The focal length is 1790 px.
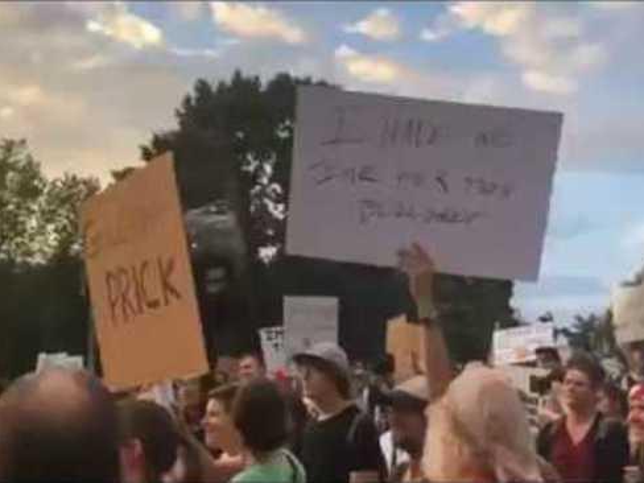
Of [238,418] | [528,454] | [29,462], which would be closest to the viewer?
[29,462]

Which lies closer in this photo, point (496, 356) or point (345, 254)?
point (345, 254)

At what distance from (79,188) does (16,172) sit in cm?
1183

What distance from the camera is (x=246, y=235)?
53221 mm

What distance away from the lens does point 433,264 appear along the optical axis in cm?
669

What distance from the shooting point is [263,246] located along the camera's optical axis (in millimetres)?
52522

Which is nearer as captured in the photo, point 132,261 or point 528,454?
point 528,454

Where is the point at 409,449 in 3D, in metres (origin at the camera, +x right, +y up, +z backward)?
(0.32, -0.75, -6.43)

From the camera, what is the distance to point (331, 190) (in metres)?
7.13

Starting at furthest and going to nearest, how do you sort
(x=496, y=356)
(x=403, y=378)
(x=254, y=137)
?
(x=254, y=137) → (x=496, y=356) → (x=403, y=378)

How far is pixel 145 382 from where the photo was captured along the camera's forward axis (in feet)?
22.6

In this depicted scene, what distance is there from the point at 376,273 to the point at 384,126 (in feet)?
150

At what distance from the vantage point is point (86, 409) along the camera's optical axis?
3.42m

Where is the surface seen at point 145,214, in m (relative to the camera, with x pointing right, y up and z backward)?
(-0.68, 0.10, -6.92)

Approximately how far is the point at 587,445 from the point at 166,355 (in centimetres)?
193

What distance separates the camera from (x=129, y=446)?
432 centimetres

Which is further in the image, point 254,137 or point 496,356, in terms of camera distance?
point 254,137

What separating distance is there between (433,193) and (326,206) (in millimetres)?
442

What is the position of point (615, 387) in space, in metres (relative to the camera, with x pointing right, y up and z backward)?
(1.54, -0.76, -9.36)

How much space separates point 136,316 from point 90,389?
3.53 m

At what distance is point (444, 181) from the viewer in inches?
277

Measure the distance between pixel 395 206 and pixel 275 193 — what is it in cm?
4956

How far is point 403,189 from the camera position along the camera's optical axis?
704 centimetres
